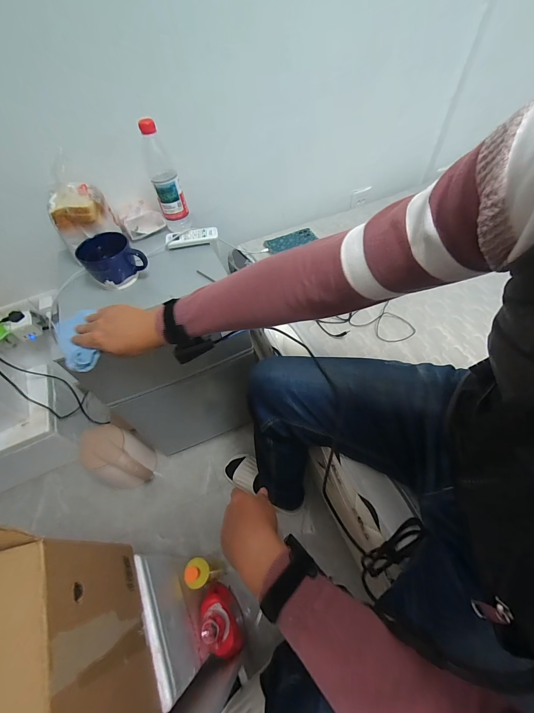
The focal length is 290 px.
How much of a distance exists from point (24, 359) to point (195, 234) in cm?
79.3

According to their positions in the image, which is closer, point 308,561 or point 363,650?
point 363,650

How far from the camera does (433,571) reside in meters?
0.406

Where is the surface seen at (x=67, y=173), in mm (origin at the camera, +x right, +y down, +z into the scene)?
(-457, -421, 664)

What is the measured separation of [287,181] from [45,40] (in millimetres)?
707

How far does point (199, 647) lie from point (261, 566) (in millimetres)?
477

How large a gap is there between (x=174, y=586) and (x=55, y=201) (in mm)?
890

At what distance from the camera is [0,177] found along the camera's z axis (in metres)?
0.637

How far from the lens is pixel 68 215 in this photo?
619 mm

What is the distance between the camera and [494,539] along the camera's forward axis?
0.209 meters

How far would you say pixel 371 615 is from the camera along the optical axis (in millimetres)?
304

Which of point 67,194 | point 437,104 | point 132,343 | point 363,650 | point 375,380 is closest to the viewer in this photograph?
point 363,650

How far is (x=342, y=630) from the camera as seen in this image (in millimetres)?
288

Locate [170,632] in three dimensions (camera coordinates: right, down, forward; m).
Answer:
(-0.184, 0.523, 0.549)

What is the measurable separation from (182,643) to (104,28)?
104.0cm

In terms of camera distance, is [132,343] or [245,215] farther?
[245,215]

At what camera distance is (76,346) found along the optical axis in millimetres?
519

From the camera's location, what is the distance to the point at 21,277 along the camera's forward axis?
82.9 centimetres

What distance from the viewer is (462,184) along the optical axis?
0.749ft

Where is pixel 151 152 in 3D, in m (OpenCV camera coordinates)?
(-0.264, -0.464, 0.660)

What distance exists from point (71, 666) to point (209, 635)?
0.371m

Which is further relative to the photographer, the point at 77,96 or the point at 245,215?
the point at 245,215

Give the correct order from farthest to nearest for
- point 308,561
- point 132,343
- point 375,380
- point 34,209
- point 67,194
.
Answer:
point 34,209
point 67,194
point 375,380
point 132,343
point 308,561
